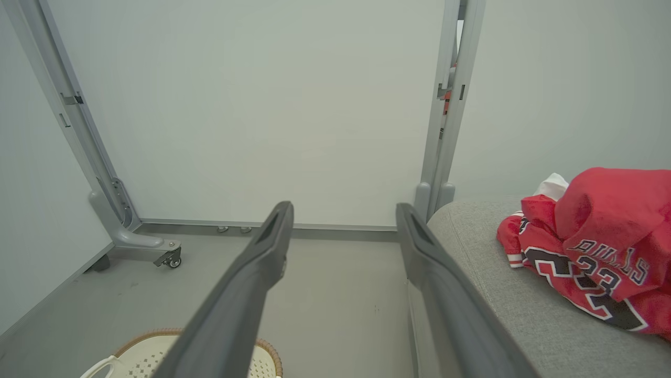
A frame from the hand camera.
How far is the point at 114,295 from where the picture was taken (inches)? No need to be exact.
26 in
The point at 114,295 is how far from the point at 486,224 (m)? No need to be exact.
0.90 m
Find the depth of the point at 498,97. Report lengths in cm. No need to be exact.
59 cm
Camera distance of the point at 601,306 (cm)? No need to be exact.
22 cm
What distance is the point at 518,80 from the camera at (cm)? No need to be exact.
57 cm
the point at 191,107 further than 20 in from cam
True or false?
true
